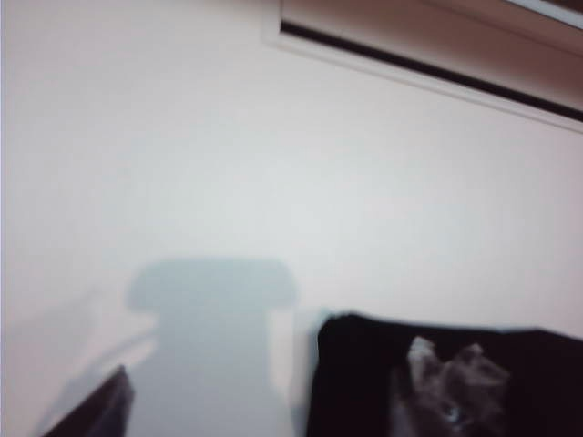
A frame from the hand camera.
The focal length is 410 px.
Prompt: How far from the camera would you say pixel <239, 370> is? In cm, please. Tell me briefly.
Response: Around 21.7 cm.

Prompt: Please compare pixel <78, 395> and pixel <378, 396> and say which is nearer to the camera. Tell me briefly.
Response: Pixel <78, 395>.

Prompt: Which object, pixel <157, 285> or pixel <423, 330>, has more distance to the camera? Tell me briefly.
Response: Farther: pixel <423, 330>

